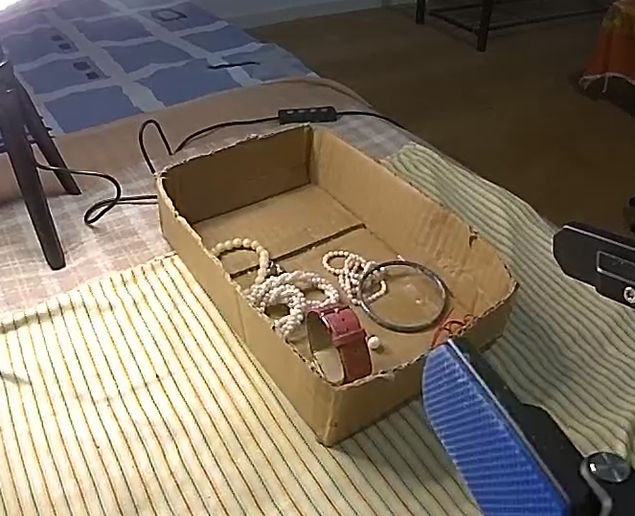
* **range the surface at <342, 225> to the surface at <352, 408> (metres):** 0.21
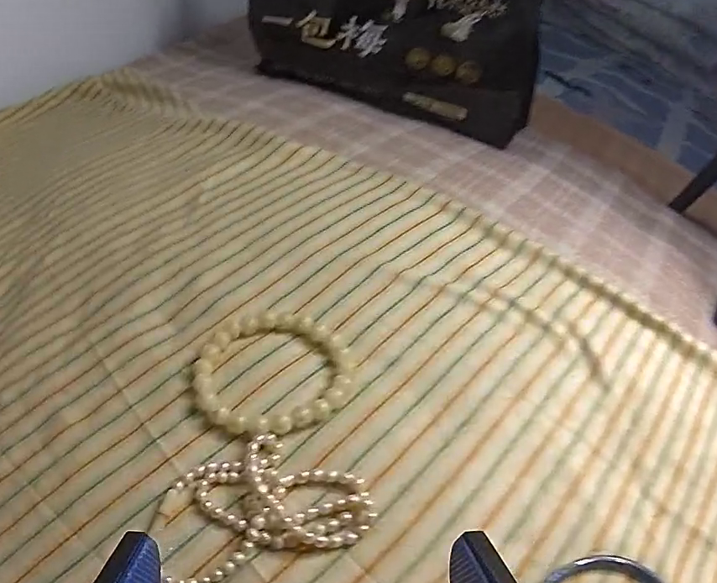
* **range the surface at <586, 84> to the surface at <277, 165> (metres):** 0.48
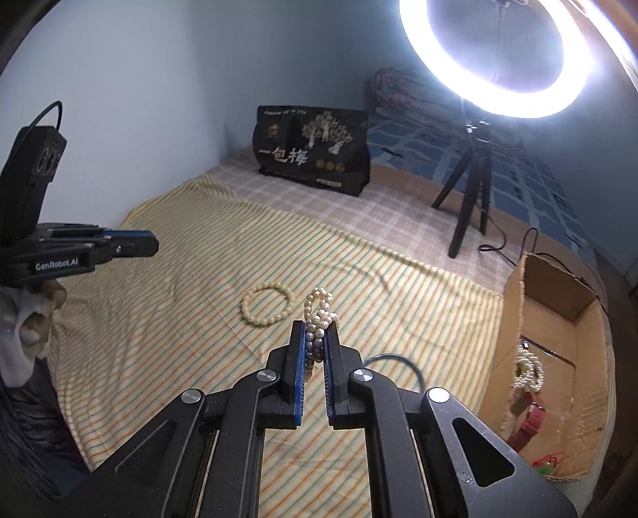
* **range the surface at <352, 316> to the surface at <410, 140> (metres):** 0.72
